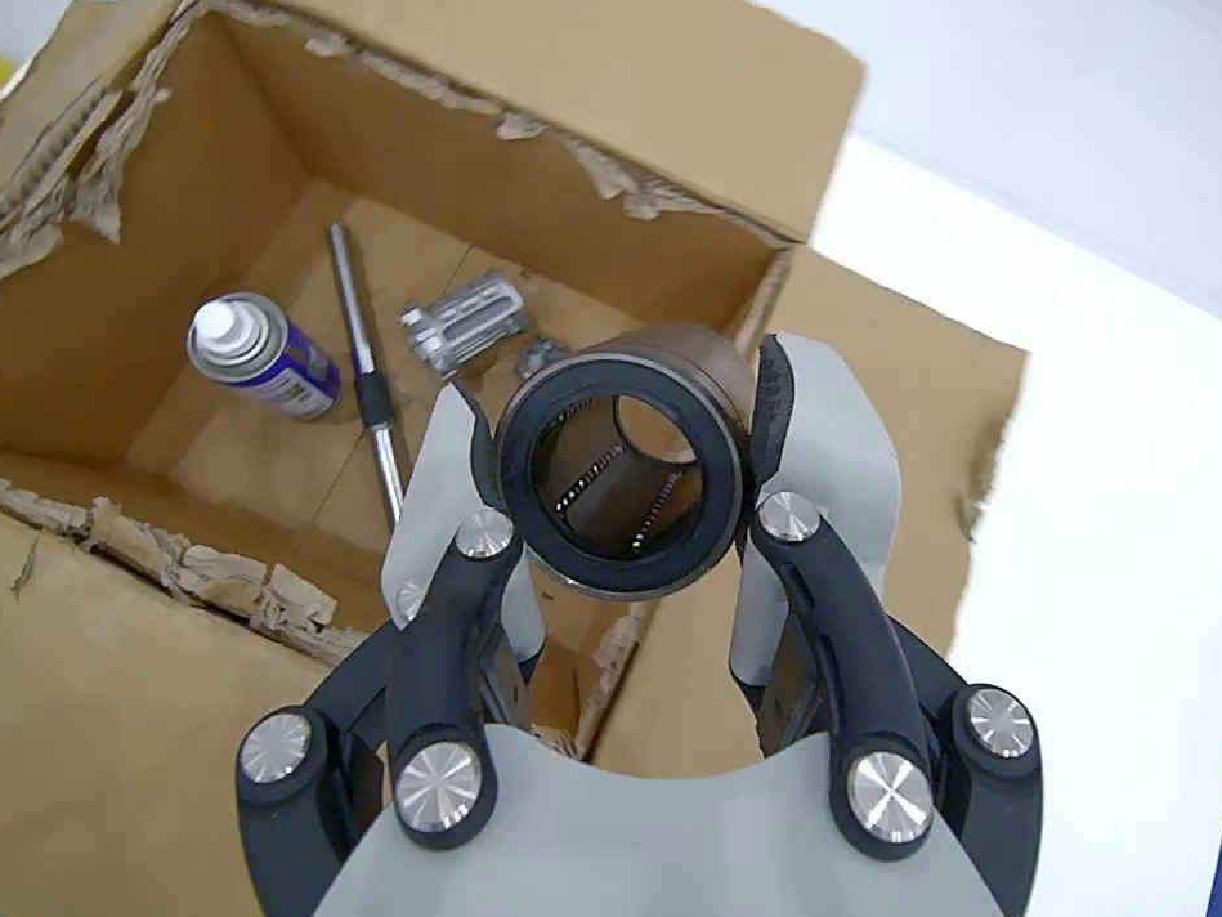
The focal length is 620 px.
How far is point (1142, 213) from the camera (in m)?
1.437
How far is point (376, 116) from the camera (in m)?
0.307
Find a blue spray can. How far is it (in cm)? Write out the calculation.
Pixel: (245, 344)
Edge pixels: (248, 395), (285, 316)
Apparent span = √((285 − 248)² + (395 − 316)²) = 87 px
Real span ≈ 4.0 cm
Depth = focal length × real span ÷ apparent span = 620 × 4.0 ÷ 87 = 28.5 cm
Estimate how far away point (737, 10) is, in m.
0.297
